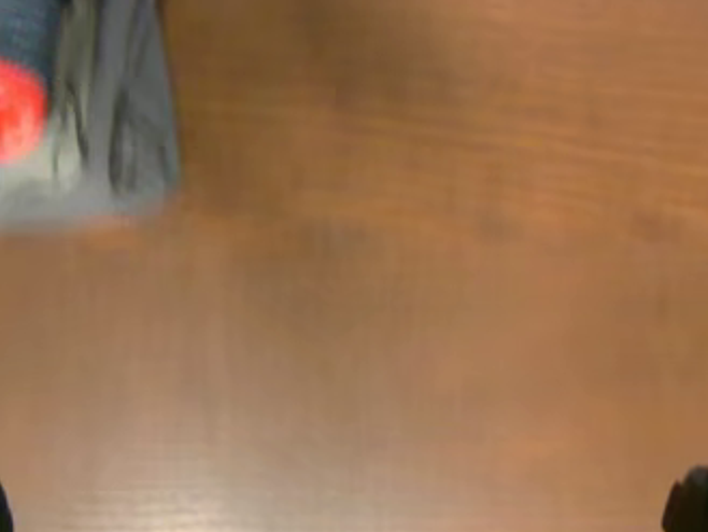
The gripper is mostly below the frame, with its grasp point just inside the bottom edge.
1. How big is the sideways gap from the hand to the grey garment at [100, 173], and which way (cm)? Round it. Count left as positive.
10
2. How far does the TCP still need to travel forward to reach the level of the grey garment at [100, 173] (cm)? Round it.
20
